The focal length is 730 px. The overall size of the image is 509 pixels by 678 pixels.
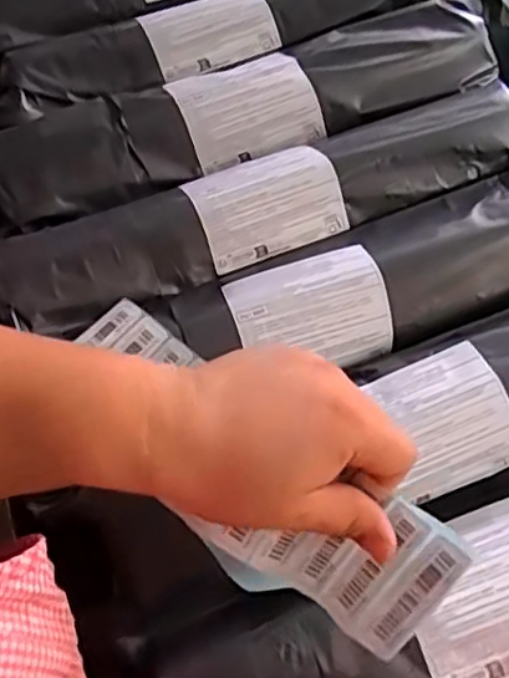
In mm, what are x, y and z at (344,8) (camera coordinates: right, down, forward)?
(72, -268, 569)

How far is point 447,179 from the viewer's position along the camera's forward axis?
0.521 m

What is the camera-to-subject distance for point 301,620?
1.336 ft

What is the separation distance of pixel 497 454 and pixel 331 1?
0.371 metres

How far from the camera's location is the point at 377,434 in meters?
0.326

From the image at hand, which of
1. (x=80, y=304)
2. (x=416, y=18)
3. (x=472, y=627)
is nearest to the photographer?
(x=472, y=627)

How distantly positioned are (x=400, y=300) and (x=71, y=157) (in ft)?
0.801

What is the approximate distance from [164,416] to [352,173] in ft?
0.860

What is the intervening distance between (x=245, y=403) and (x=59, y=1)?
1.356 ft

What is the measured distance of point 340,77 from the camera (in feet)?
1.779

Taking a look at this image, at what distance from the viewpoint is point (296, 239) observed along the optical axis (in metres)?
0.499

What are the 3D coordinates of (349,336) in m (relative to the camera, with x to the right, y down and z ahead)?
(0.060, -0.003, 0.468)

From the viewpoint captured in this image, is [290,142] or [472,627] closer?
[472,627]

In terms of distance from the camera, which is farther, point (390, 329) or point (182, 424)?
point (390, 329)

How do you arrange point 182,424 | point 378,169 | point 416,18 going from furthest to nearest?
point 416,18, point 378,169, point 182,424

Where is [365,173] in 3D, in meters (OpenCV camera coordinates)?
(0.077, -0.117, 0.504)

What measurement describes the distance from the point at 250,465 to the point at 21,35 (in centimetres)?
42.3

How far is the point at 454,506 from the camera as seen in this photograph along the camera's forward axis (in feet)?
1.501

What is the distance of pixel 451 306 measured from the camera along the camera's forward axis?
488 mm

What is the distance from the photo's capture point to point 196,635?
0.420 meters

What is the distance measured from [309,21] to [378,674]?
0.459 meters

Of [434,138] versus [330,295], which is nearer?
[330,295]

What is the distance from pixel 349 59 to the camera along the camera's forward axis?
55.0cm
